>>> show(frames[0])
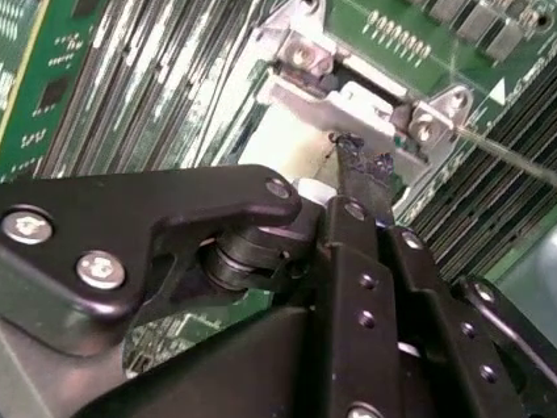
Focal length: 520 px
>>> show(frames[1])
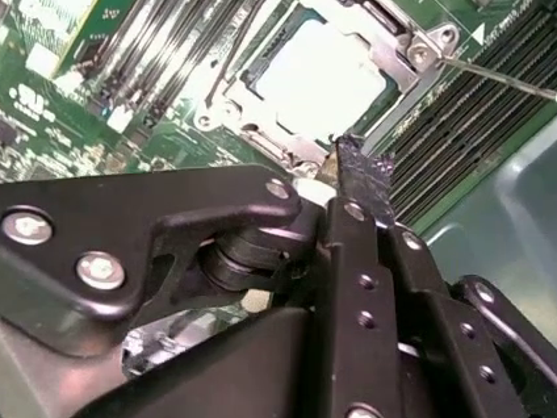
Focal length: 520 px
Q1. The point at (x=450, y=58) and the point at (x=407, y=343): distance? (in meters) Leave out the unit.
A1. 0.15

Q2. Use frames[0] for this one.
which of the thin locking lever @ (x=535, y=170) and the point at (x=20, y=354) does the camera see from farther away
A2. thin locking lever @ (x=535, y=170)

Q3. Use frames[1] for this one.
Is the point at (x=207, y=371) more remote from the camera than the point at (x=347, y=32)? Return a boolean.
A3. False

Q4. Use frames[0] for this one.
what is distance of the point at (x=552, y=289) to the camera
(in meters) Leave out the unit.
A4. 0.18

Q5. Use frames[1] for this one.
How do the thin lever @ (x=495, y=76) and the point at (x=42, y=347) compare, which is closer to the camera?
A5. point at (x=42, y=347)

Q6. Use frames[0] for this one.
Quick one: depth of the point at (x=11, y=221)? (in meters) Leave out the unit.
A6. 0.07

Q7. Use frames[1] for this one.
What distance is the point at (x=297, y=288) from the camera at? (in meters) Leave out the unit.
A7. 0.11

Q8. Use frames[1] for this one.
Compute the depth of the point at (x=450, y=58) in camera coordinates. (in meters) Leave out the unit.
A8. 0.21

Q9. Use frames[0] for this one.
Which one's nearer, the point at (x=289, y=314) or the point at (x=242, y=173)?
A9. point at (x=289, y=314)

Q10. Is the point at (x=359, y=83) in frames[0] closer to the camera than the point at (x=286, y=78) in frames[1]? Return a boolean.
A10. True

